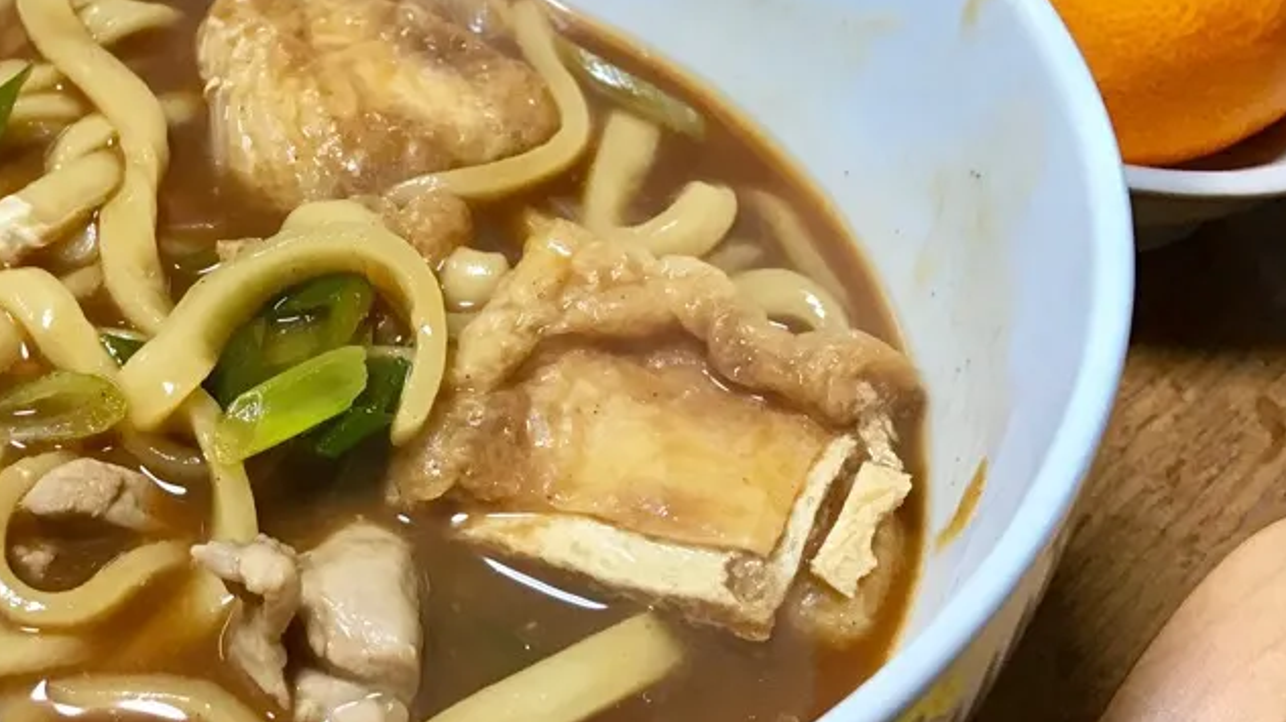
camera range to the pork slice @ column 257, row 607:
29.2 centimetres
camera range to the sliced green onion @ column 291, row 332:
32.2 centimetres
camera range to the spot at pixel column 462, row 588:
30.2 centimetres
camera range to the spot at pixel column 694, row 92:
35.6 centimetres
